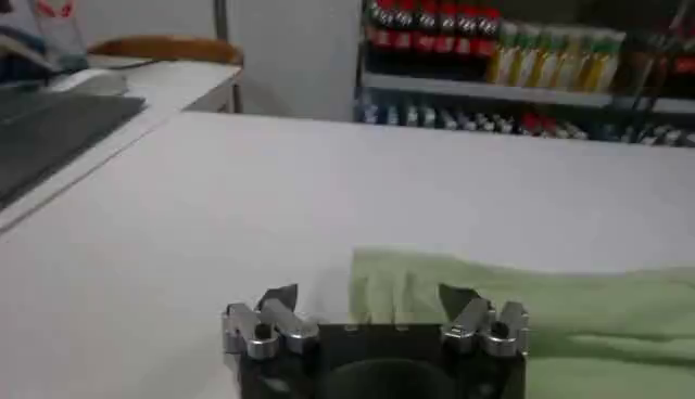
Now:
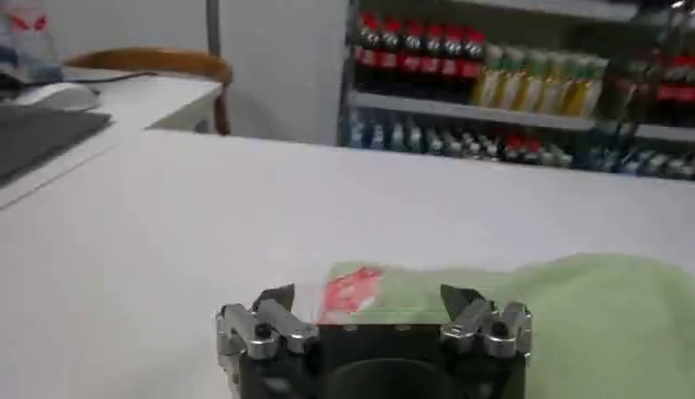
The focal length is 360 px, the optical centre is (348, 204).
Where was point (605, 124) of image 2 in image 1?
[622, 99]
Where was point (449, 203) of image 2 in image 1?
[486, 174]
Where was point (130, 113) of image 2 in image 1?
[160, 97]
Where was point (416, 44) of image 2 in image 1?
[430, 24]
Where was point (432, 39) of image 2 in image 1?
[446, 18]
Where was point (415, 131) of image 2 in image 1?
[429, 112]
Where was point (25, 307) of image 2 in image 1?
[114, 272]
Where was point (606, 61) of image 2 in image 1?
[623, 34]
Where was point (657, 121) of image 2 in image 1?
[675, 96]
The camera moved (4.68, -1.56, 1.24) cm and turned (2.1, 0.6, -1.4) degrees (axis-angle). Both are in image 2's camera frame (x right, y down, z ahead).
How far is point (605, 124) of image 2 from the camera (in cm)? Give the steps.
In image 1: (622, 99)
Lens distortion: small
Corrected for the turn = (622, 99) rotated by (-2.1, -0.6, 1.4) degrees = (616, 120)
Disparity in x = 616 − 605 = 11 px
Pixels from centre = 616 − 348 = 268 px
Depth = (focal length × move right − pixels from centre × move ahead) ÷ disparity = (360 × 4.68 − 268 × 1.24) ÷ 11 = (1684.8 − 332.32) ÷ 11 = 1352.48 ÷ 11 = 123.0 cm
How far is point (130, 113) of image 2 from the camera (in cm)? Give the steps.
In image 1: (160, 97)
Lens distortion: small
Corrected for the turn = (160, 97) rotated by (-2.1, -0.6, 1.4) degrees = (160, 106)
Disparity in x = 160 − 130 = 30 px
Pixels from centre = 160 − 348 = -188 px
Depth = (focal length × move right − pixels from centre × move ahead) ÷ disparity = (360 × 4.68 − (-188) × 1.24) ÷ 30 = (1684.8 − (-233.12)) ÷ 30 = 1917.92 ÷ 30 = 63.9 cm
